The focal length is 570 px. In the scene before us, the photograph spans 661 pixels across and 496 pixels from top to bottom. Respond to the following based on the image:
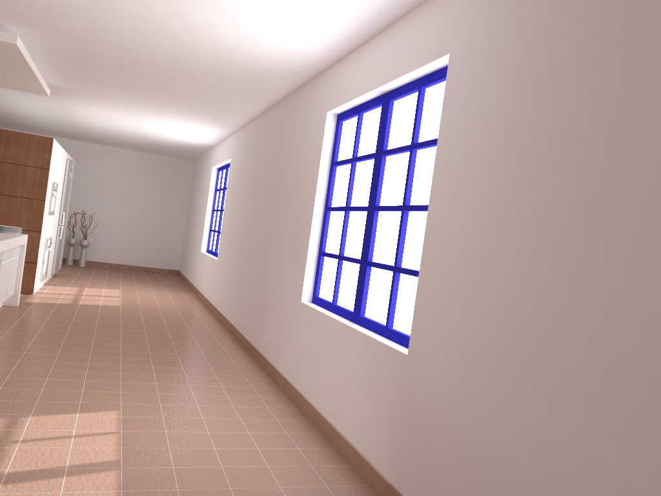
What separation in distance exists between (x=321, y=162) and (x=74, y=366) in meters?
2.40

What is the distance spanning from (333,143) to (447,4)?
5.53 feet

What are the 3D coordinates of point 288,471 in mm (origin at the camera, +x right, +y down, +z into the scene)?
(-216, 1139, 2924)

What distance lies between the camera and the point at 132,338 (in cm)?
553

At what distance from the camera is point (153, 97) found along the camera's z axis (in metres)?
6.37

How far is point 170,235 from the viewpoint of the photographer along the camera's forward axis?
40.5 ft

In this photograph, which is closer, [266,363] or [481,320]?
[481,320]

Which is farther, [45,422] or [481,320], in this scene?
[45,422]

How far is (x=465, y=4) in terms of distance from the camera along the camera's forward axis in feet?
8.57

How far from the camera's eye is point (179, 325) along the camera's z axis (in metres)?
6.50

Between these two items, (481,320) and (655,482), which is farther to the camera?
(481,320)

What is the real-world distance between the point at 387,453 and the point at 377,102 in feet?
6.92

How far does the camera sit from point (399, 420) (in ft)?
8.85

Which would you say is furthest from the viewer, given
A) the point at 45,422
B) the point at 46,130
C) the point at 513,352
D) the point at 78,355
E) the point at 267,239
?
the point at 46,130

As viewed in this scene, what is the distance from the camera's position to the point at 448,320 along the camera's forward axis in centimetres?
241

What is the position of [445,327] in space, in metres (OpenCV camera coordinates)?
(0.49, 0.34, 2.44)

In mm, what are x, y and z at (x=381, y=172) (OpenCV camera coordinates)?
(311, -456, 3472)

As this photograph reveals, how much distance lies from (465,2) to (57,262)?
8.46 meters

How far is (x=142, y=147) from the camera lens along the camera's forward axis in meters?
11.2

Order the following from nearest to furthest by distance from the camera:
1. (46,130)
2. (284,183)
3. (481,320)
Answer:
(481,320), (284,183), (46,130)

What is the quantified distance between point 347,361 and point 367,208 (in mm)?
943

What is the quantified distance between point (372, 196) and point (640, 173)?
79.4 inches

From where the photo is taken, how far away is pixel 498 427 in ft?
6.69
